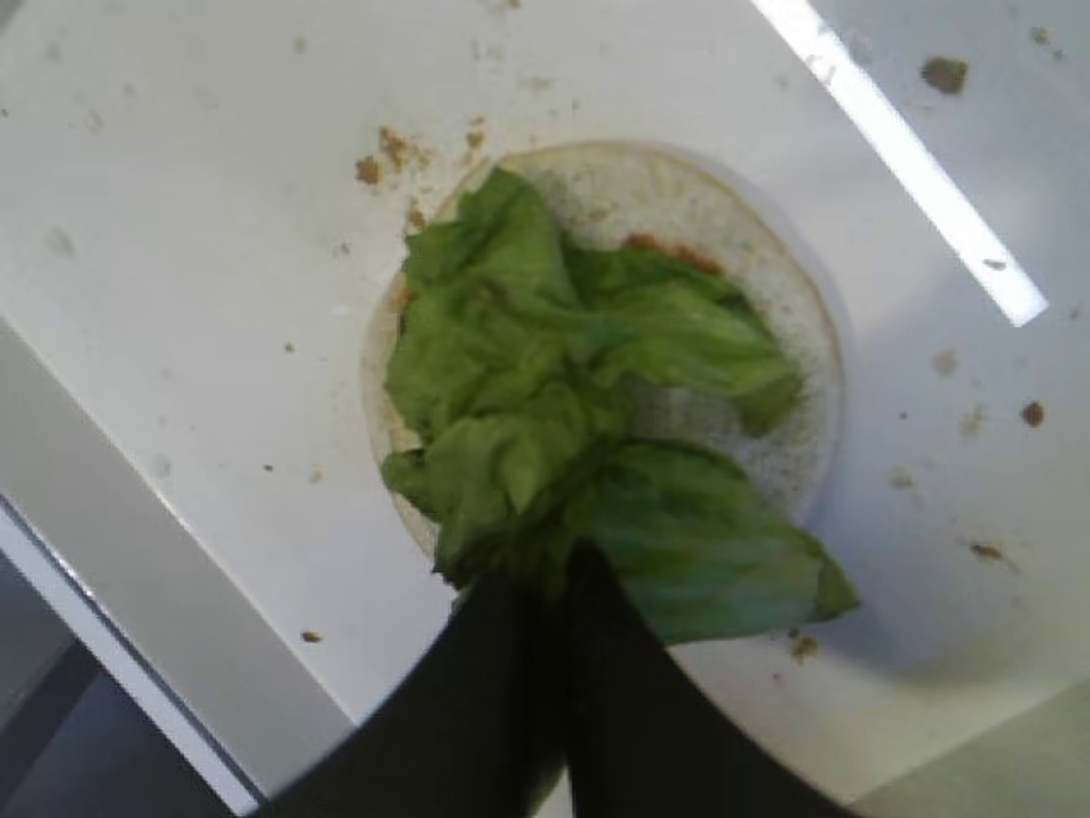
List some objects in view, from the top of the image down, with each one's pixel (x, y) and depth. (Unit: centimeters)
brown crumb: [947, 75]; 14.1 cm
brown crumb: [368, 171]; 16.4 cm
round tortilla: [602, 195]; 14.5 cm
brown crumb: [685, 254]; 14.3 cm
brown crumb: [946, 363]; 15.1 cm
brown crumb: [1034, 414]; 15.0 cm
brown crumb: [971, 423]; 15.3 cm
brown crumb: [900, 478]; 15.7 cm
brown crumb: [803, 648]; 16.9 cm

